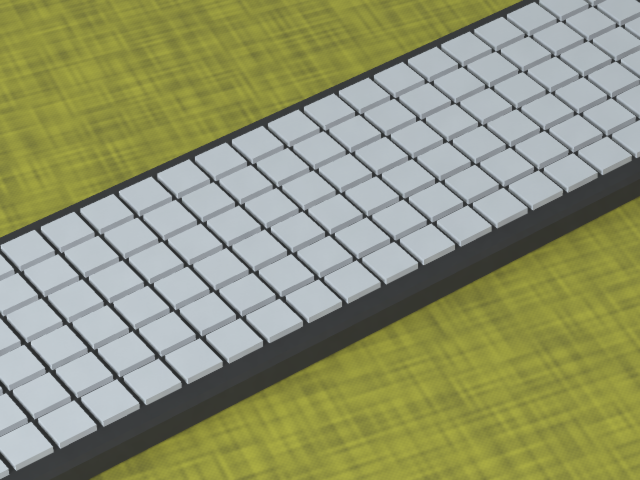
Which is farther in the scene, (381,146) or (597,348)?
(381,146)

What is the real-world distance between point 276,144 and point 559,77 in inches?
5.20

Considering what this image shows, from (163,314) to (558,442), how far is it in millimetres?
164

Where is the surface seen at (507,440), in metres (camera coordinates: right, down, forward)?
(0.072, 0.076, 0.893)

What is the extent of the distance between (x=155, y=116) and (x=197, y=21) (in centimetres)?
7.3

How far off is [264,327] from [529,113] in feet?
0.573

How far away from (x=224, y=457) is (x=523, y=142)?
0.208m

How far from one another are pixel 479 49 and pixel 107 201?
0.190 m

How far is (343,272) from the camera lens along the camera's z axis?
0.941 meters

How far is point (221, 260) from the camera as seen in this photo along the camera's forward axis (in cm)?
94.8

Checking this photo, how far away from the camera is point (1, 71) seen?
1.075 meters

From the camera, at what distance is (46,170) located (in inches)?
40.18

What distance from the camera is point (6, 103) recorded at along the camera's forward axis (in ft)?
3.468

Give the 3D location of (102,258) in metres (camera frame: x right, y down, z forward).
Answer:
(-0.088, 0.008, 0.951)

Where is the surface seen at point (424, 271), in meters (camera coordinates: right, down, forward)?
(0.042, 0.013, 0.945)

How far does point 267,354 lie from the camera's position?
91.1 cm

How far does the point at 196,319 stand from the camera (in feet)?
3.027

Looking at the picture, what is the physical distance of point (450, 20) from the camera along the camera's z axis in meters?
1.098

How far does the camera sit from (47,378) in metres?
0.899

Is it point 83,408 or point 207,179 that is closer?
point 83,408
